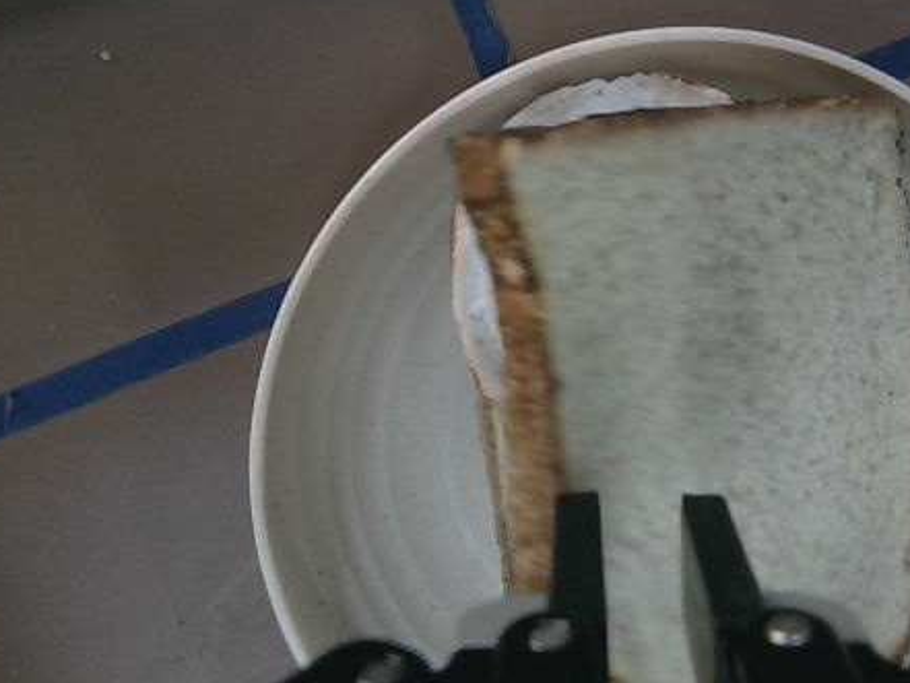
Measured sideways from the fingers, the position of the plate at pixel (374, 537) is 5.9 cm to the left.
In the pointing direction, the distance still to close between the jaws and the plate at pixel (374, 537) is 6.7 cm.
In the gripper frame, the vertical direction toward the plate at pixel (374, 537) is down.
